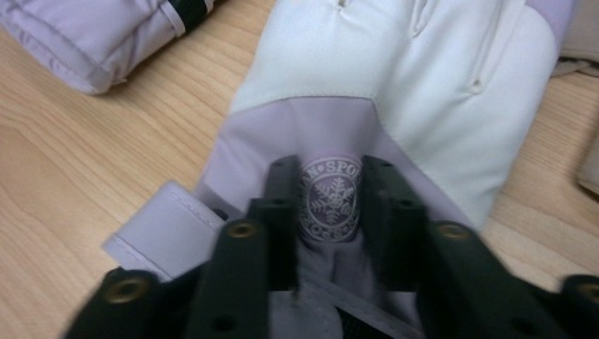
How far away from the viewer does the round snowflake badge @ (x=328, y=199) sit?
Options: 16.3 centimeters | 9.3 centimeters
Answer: 9.3 centimeters
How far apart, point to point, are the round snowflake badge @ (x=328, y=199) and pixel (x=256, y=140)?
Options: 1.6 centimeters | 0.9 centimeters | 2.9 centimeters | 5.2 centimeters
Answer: 2.9 centimeters
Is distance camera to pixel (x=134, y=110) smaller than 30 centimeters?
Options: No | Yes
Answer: Yes
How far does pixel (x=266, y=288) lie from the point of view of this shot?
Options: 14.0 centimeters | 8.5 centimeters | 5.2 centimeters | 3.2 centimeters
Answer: 5.2 centimeters
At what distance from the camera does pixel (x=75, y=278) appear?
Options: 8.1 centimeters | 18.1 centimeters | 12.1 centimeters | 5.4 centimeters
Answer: 12.1 centimeters
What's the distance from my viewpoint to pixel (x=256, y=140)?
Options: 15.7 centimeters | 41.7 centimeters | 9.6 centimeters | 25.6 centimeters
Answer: 9.6 centimeters
